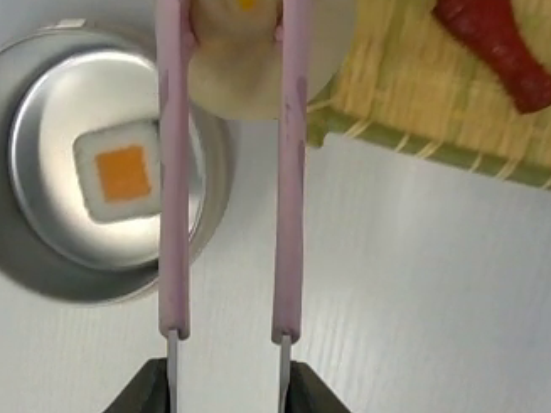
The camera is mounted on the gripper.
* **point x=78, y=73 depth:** 31 cm
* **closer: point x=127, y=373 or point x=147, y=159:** Point x=147, y=159
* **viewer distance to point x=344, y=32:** 19 cm
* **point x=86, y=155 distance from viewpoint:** 28 cm
